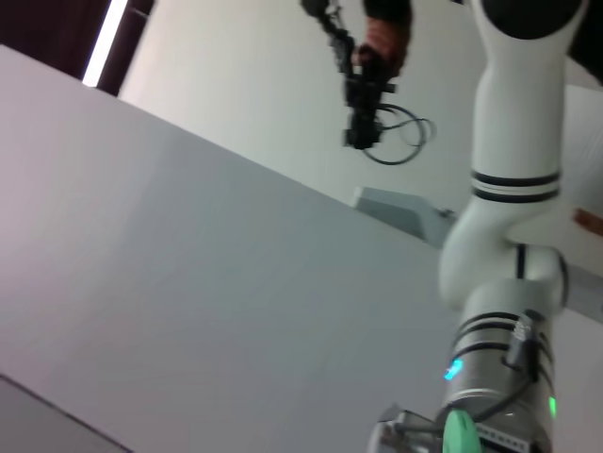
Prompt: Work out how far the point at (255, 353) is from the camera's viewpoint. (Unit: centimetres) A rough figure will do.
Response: 71 cm

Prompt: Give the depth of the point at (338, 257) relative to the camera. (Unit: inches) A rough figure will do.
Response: 27 in

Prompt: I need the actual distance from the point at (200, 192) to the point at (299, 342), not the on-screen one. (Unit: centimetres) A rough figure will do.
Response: 23 cm

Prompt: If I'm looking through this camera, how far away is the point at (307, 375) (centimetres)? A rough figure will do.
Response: 70 cm

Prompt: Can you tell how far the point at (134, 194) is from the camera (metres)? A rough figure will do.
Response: 0.75 m

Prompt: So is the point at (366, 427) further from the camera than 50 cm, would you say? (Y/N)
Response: Y

